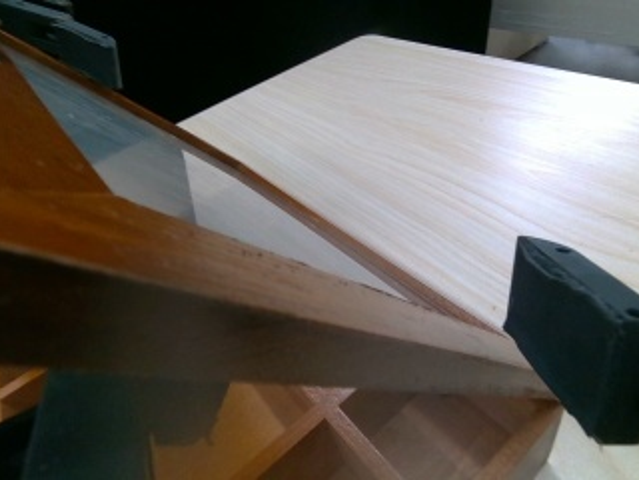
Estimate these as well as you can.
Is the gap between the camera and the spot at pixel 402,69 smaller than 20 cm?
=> No.
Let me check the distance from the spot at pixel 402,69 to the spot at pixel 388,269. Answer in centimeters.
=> 40.6
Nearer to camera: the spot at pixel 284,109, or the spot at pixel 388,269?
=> spot at pixel 388,269
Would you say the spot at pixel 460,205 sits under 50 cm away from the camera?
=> Yes.
